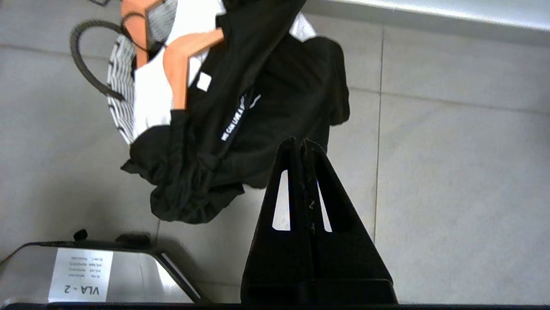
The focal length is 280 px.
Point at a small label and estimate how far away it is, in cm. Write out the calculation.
Location: (80, 276)
Edge pixels: (52, 274), (109, 278)
Span in pixels = √((109 - 52)² + (278 - 274)²) = 57 px
Physical span ≈ 10.0 cm
Distance from the camera = focal length × physical span / span in pixels = 280 × 10.0 / 57 = 49.1 cm
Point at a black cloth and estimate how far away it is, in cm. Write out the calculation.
Location: (273, 99)
Edge pixels: (179, 220), (300, 42)
Span in pixels = √((300 - 179)² + (220 - 42)²) = 215 px
Physical span ≈ 37.1 cm
Distance from the camera = focal length × physical span / span in pixels = 280 × 37.1 / 215 = 48.3 cm
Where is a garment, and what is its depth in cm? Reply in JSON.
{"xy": [197, 13], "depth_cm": 48.6}
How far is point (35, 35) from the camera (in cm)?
81.8
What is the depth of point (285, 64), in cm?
44.5
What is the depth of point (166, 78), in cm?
47.5
